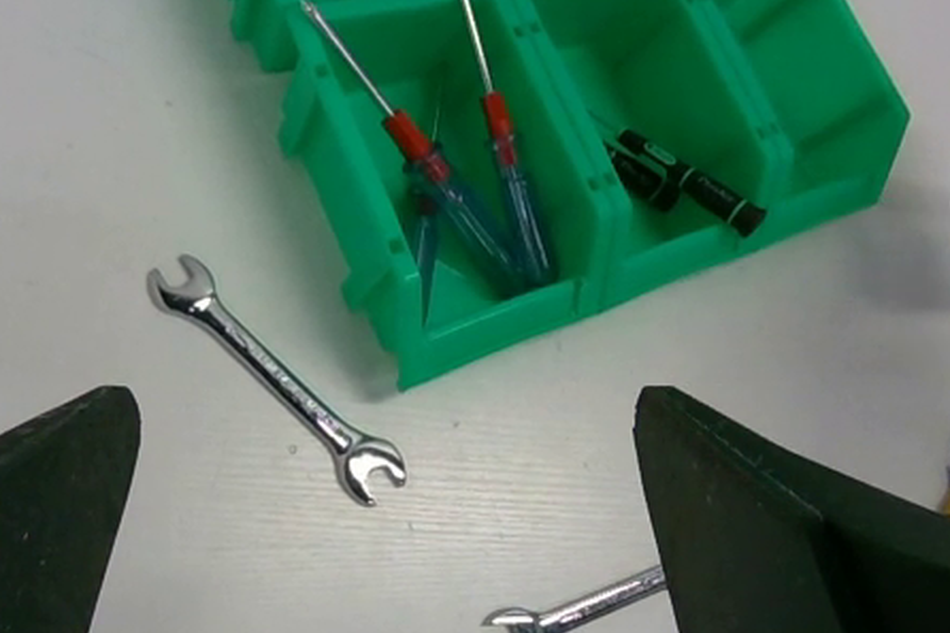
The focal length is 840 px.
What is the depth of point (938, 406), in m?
0.544
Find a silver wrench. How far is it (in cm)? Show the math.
Location: (361, 455)
Edge pixels: (184, 284), (373, 472)
Span in pixels = sqrt((373 - 184)^2 + (472 - 284)^2) = 267 px
Real span ≈ 12.9 cm
Depth = focal length * real span / span in pixels = 840 * 12.9 / 267 = 40.6 cm
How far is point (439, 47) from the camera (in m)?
0.448
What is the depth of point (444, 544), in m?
0.408
